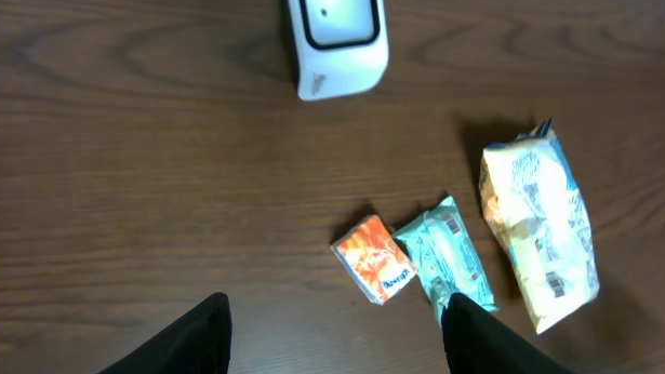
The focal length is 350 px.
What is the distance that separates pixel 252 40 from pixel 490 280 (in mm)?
369

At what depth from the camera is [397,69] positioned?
0.403m

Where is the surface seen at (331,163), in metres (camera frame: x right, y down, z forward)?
(-0.001, -0.024, 0.369)

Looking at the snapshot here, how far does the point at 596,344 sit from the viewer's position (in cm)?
41.7

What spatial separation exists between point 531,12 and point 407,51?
199mm

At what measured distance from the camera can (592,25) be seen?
1.593ft

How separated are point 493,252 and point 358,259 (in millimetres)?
174

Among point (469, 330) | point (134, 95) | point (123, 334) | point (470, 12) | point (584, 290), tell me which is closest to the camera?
point (469, 330)

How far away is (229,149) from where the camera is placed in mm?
346

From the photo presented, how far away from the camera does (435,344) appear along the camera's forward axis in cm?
36.9

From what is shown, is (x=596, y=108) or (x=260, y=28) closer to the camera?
(x=260, y=28)

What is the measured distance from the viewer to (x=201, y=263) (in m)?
0.326

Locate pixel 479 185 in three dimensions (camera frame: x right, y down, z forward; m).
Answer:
(0.162, -0.002, 0.385)

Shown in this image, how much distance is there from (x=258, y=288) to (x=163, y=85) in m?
0.216

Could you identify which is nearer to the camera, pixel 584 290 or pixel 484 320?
pixel 484 320

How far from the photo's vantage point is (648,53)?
0.505 meters

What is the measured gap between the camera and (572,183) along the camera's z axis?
383 mm

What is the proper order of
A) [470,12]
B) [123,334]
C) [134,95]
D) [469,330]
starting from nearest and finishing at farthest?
[469,330], [123,334], [134,95], [470,12]

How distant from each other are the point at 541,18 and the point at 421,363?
0.461 meters

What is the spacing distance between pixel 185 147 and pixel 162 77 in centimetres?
7.3

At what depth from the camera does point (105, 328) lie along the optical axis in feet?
0.988

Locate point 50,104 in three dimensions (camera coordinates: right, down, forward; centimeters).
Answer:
(-25.4, -7.4, 31.4)
